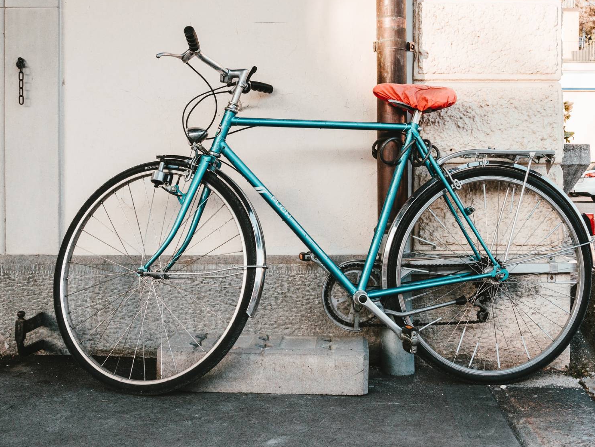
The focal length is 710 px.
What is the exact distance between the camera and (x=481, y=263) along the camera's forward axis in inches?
132

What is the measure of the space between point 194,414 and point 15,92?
197 centimetres

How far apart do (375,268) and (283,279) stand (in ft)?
1.66

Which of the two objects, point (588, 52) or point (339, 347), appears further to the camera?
point (588, 52)

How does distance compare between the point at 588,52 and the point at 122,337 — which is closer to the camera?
the point at 122,337

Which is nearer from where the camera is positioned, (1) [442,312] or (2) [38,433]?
(2) [38,433]

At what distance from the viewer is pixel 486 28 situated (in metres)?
3.56

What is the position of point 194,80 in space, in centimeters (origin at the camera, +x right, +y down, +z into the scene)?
(-53, -74, 368)

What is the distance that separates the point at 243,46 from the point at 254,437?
77.9 inches

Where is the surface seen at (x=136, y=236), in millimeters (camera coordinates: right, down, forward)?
(-848, 67, 3746)

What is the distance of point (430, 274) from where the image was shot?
138 inches

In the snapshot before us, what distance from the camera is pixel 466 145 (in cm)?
357

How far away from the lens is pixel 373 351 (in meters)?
3.65

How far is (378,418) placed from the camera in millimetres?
2908

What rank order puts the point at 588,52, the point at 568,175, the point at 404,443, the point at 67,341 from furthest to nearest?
the point at 588,52, the point at 568,175, the point at 67,341, the point at 404,443

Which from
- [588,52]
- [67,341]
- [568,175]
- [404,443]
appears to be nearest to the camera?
[404,443]

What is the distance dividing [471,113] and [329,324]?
1301 mm

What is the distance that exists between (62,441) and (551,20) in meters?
2.97

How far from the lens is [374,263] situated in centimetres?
332

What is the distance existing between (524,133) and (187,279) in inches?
74.0

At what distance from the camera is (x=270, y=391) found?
3.21m

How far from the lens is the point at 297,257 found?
3704 mm

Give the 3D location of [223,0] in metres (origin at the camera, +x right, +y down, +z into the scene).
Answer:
(-0.38, -1.14, 3.65)
